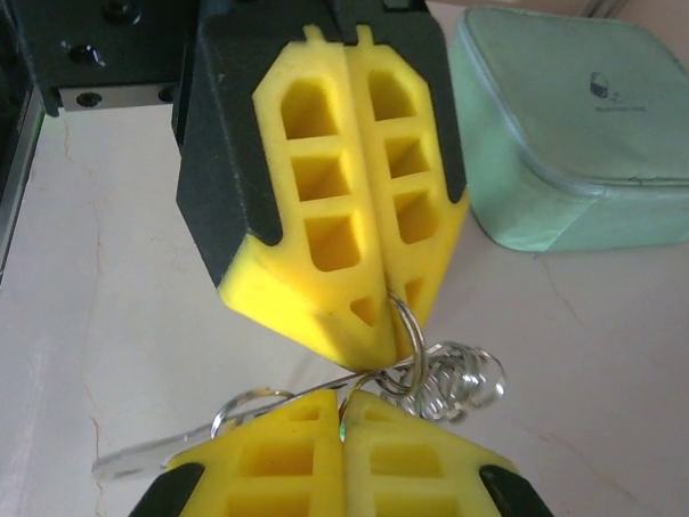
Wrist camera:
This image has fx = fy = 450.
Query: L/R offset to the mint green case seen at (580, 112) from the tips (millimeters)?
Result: right by 200 millimetres
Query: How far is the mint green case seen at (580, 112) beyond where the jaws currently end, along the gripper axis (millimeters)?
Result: 318 millimetres
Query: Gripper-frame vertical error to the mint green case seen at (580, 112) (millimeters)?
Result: up by 11 millimetres
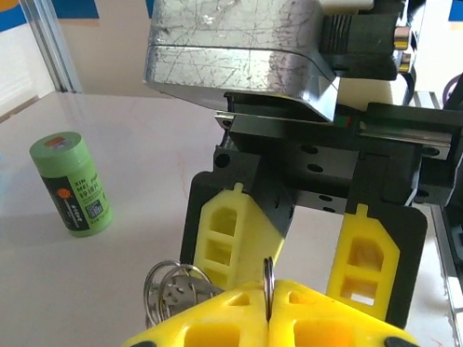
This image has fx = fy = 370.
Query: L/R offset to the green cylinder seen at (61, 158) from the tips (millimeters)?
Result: left by 197 millimetres
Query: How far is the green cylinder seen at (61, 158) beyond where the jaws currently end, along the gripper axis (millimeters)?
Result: 246 millimetres
